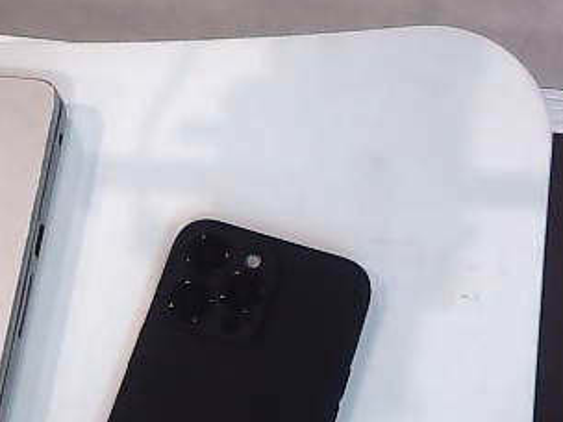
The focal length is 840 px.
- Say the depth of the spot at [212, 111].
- Looking through the camera, the spot at [212, 111] is about 0.35 meters away.
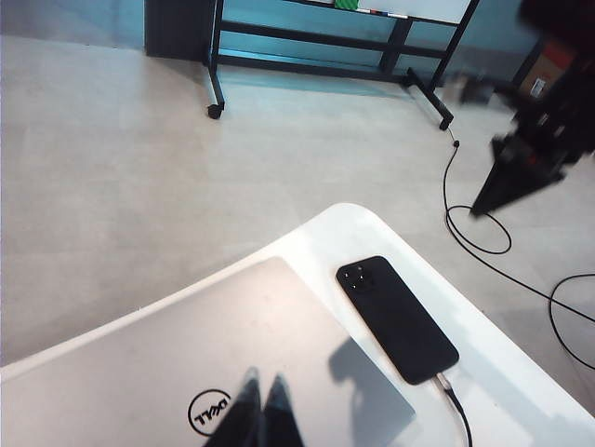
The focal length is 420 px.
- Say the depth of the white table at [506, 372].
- Looking through the camera, the white table at [506, 372] is about 0.50 meters away.
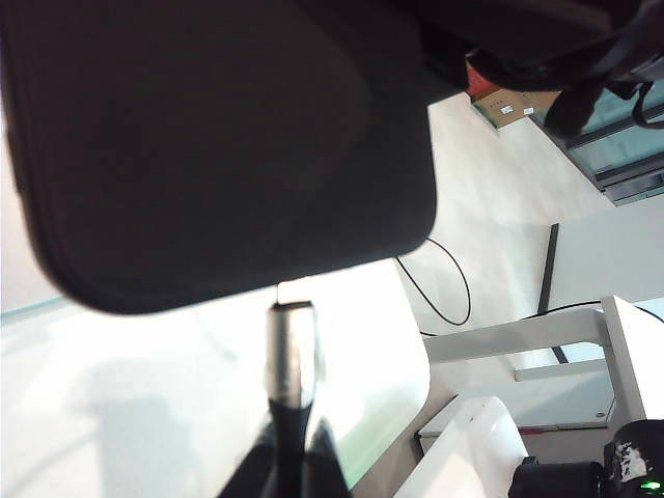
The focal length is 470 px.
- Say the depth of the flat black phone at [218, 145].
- Looking through the camera, the flat black phone at [218, 145] is about 0.08 meters away.
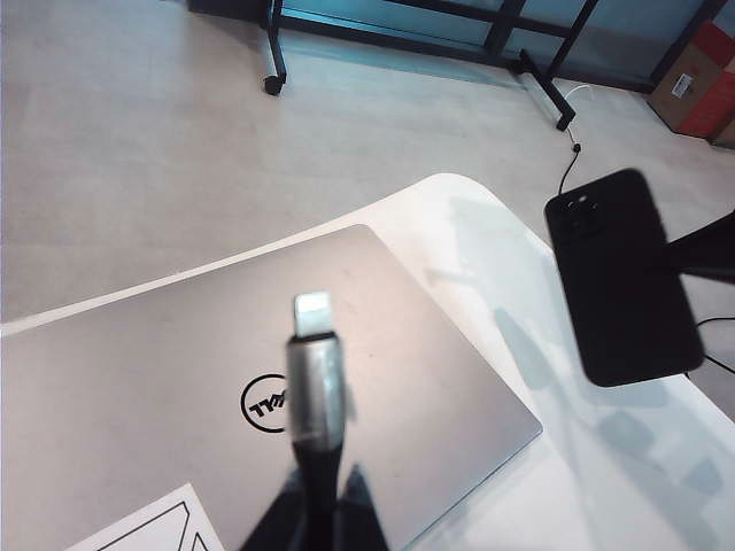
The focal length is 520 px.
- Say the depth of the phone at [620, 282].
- Looking through the camera, the phone at [620, 282] is about 0.38 meters away.
